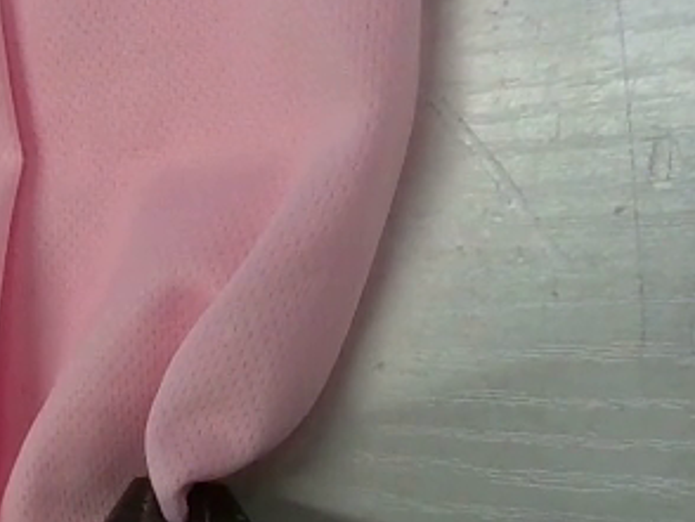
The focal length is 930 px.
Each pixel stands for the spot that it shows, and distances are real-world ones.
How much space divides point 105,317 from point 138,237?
0.014 meters

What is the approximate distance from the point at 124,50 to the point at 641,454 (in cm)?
9.4

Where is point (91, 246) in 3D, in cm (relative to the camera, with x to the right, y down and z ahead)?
(-4.2, -0.3, 15.0)

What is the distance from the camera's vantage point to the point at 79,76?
0.150m

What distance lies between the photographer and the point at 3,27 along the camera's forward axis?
0.157 meters

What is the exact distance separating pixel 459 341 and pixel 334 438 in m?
0.024

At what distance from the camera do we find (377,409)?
0.132m

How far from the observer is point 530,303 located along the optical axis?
122mm

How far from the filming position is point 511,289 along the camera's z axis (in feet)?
0.405

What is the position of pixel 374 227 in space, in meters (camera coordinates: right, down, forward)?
(0.003, -0.004, 0.129)

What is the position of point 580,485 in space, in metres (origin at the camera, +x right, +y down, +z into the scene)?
(0.029, 0.028, 0.120)

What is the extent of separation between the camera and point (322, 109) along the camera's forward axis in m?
0.130

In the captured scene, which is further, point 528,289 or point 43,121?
point 43,121

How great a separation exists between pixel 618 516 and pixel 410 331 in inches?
1.37

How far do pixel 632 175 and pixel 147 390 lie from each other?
0.073 m

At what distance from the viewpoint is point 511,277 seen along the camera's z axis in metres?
0.123

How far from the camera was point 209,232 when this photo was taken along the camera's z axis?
0.444ft

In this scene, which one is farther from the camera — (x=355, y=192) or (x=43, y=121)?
(x=43, y=121)

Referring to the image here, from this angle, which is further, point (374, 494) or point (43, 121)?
point (43, 121)

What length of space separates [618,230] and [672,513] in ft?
0.112

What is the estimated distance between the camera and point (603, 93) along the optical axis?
11.8 cm
